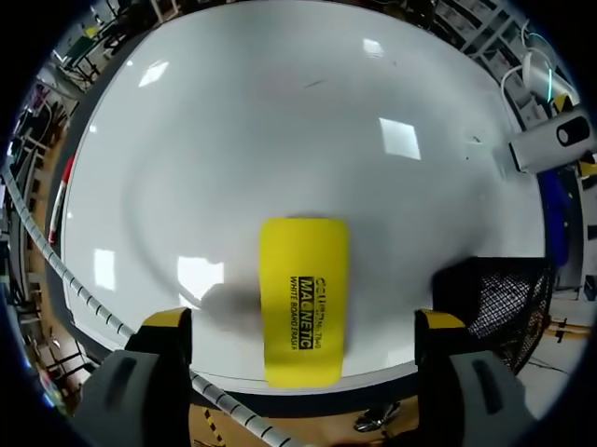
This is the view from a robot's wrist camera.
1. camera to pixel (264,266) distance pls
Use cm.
Its depth is about 10.1 centimetres.
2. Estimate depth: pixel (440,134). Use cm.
About 15.5 centimetres from the camera.
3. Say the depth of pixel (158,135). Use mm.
Roughly 132 millimetres from the viewpoint.
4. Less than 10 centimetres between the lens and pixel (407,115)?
nope
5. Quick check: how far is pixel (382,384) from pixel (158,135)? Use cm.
That's roughly 31.2 centimetres.
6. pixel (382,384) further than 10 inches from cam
nope
